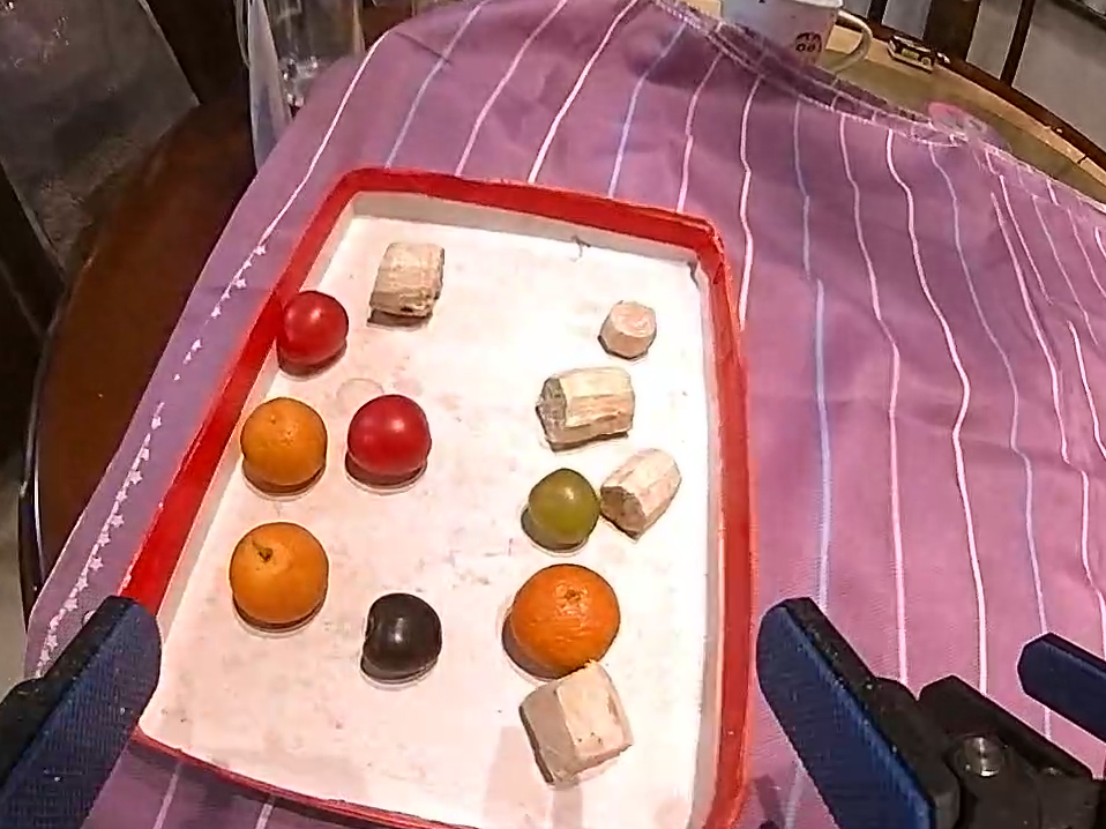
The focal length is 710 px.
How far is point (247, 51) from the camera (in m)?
0.401
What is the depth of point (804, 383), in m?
0.312
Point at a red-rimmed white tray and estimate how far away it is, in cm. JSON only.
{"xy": [734, 426], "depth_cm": 27.0}
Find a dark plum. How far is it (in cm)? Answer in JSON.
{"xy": [400, 634], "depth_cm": 21.7}
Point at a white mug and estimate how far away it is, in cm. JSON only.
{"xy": [786, 10], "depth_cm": 43.9}
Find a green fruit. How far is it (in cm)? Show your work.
Location: (561, 507)
Endpoints: (535, 485), (588, 538)
Apparent size = √((588 - 535)² + (538 - 485)²) = 75 px
Actual size ≈ 2.8 cm
Distance = focal length × actual size / apparent size = 710 × 2.8 / 75 = 26.5 cm
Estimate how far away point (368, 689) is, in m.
0.224
